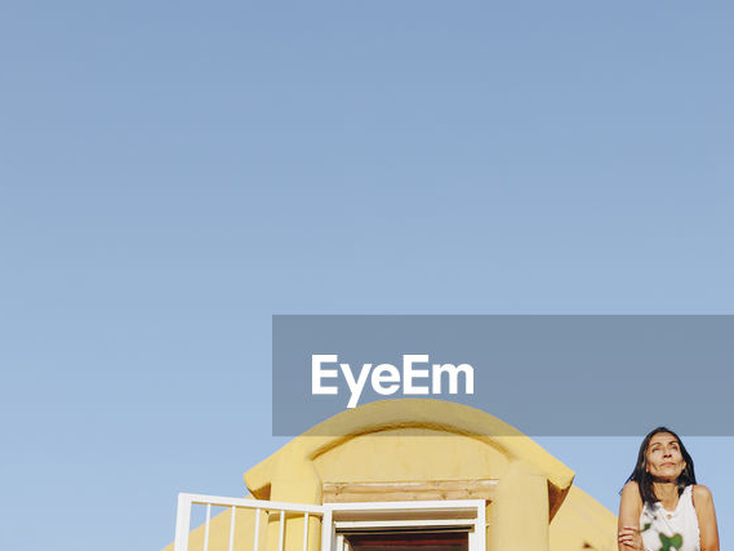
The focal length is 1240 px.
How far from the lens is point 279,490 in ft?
31.4

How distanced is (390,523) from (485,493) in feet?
2.44

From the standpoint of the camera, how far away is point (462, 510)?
912cm

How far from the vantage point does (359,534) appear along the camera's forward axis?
1019 cm

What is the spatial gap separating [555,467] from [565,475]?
11 cm

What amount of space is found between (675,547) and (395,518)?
6917 millimetres

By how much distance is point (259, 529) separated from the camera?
932 cm

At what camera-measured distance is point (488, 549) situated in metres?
8.99

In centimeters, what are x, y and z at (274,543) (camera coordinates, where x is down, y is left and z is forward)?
(200, 69, 921)

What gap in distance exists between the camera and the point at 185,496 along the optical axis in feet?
23.4

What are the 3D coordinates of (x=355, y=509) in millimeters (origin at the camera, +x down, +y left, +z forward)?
(1676, 82, 8823)

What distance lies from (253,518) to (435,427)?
1.66 m

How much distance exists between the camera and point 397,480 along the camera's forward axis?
9.45 meters

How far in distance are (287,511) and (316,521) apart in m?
0.49

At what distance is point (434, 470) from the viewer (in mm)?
9457

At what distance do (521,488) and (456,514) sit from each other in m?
0.53

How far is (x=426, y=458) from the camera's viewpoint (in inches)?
375

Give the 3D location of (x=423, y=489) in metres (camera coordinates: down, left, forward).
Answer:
(1.63, -0.43, 9.33)
